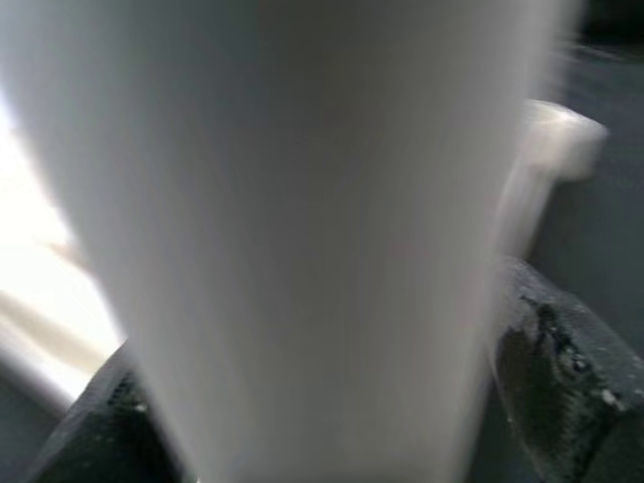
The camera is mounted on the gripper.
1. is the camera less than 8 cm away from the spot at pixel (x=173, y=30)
yes
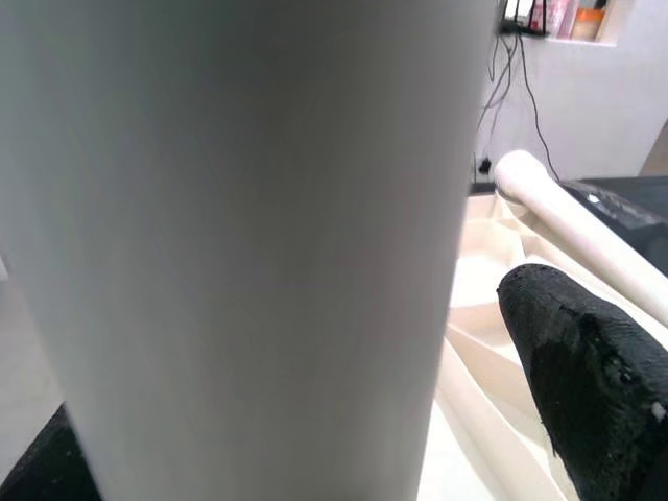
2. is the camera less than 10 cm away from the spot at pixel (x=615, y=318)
yes
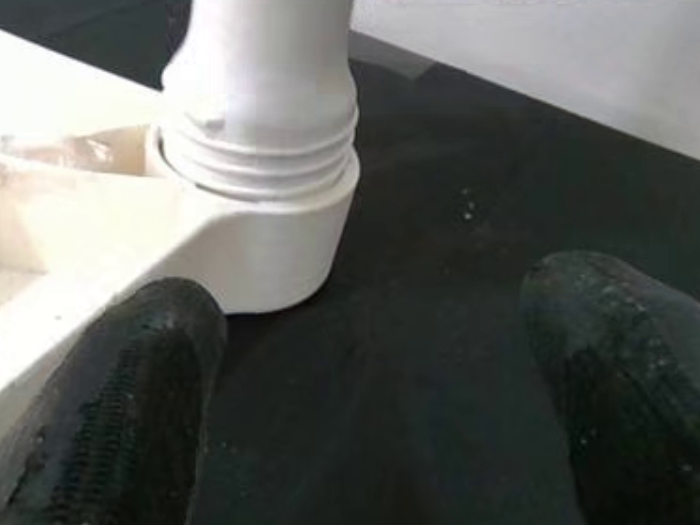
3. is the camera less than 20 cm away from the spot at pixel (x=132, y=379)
yes
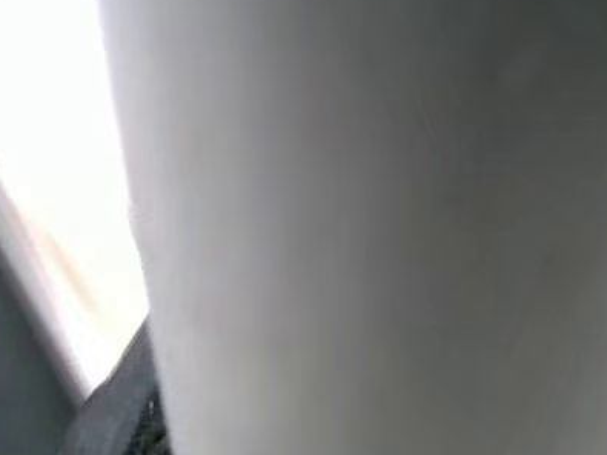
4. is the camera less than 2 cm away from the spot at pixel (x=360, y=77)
no
